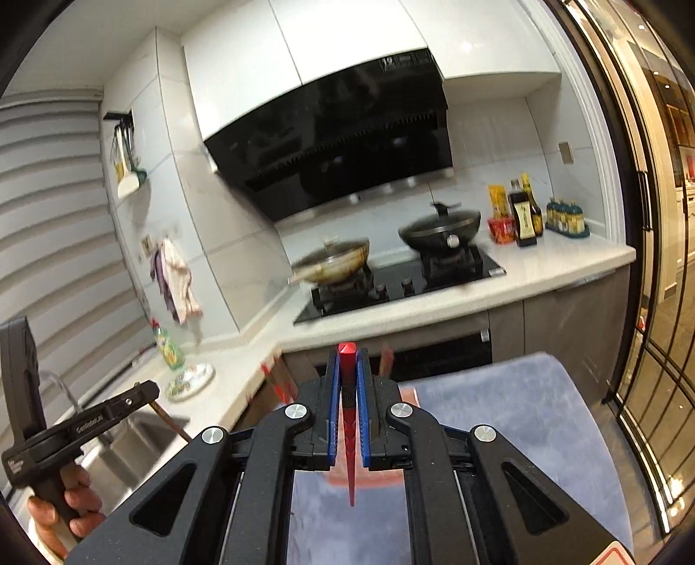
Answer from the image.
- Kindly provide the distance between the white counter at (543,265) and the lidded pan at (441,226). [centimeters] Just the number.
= 37.1
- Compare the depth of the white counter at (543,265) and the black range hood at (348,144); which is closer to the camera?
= white counter
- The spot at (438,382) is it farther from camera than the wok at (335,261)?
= no
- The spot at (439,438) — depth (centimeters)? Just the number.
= 6.3
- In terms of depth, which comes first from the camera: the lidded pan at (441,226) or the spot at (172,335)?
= lidded pan at (441,226)
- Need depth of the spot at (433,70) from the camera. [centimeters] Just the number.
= 62.2
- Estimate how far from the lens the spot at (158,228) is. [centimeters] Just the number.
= 80.8
